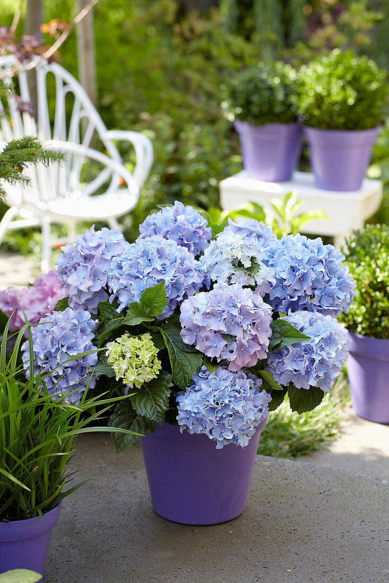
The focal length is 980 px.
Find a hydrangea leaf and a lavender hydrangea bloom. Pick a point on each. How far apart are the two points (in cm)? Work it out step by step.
Hydrangea leaf: pixel (180, 355), depth ~ 156.6 cm
Lavender hydrangea bloom: pixel (308, 276), depth ~ 162.2 cm
Gap in the image plane ~ 24.7 cm
Depth gap = 162.2 - 156.6 = 5.6 cm
Total distance = sqrt(gap in the image plane**2 + depth gap**2) = sqrt(24.7**2 + 5.6**2) = 25.3 cm
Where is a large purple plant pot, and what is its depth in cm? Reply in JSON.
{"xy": [197, 476], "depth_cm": 165.5}
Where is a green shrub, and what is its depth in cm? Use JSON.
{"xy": [343, 92], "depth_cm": 276.3}
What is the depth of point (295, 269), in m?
1.623
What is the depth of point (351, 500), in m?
1.804
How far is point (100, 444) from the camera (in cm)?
199.3
